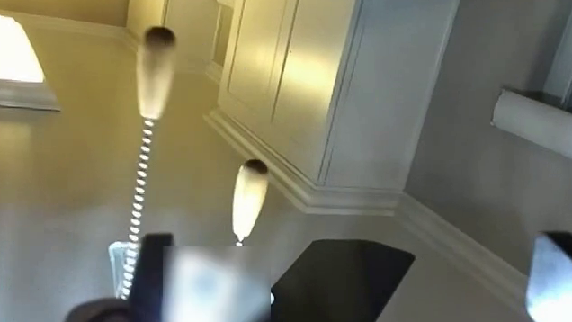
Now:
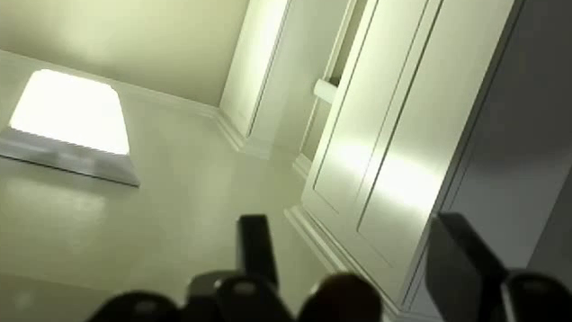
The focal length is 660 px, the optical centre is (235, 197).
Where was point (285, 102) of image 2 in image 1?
[190, 13]
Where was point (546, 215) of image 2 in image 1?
[432, 82]
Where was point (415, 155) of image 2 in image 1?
[313, 44]
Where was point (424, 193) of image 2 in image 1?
[325, 78]
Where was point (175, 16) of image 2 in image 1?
out of view
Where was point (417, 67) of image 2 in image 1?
out of view
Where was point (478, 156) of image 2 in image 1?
[368, 36]
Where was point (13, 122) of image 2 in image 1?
out of view
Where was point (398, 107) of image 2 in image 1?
[294, 1]
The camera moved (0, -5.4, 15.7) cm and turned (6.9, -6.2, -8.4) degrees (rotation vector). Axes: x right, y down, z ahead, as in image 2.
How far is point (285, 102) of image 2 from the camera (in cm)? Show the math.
In image 1: (190, 13)
Lens distortion: small
With the camera's turn undone = (190, 13) rotated by (-6.9, 6.2, 8.4) degrees = (283, 97)
Disparity in y = 97 - 102 = -5 px, too small to triangulate
Depth by eye ≈ 360.2 cm
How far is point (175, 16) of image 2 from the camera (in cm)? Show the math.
In image 1: out of view, so can't triangulate
Depth by eye ≈ 405.2 cm
